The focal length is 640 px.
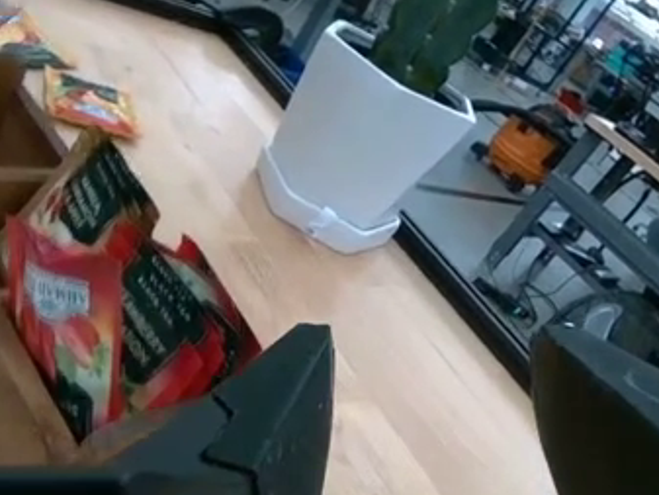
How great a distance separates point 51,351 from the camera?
0.226 metres

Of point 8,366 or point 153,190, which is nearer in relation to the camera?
point 8,366

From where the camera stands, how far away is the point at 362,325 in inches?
17.50

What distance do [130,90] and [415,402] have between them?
34.2 cm

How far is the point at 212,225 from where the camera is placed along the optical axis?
1.455 feet

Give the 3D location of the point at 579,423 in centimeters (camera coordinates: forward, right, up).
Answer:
(8.4, 3.4, -2.4)

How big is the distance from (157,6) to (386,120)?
1.259 feet

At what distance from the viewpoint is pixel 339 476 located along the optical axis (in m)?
0.329

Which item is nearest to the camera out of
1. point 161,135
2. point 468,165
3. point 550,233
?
point 161,135

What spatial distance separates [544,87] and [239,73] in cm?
408.0

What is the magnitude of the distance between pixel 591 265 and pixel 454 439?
7.746 feet

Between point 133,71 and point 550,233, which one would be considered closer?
point 133,71

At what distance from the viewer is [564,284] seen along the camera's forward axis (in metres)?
2.852

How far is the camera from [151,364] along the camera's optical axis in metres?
0.202

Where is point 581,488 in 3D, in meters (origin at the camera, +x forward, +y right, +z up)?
(0.084, 0.034, -0.033)

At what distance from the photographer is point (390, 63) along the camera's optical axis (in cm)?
46.6

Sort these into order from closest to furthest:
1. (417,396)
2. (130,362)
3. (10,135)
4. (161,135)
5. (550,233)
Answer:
1. (130,362)
2. (10,135)
3. (417,396)
4. (161,135)
5. (550,233)

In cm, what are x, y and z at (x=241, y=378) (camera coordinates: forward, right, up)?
(8.0, -1.1, -1.6)

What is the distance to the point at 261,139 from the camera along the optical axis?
0.591m

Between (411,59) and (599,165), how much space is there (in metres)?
2.568

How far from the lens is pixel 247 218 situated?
473 mm

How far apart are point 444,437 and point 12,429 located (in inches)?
10.10

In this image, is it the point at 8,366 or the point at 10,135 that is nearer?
the point at 8,366
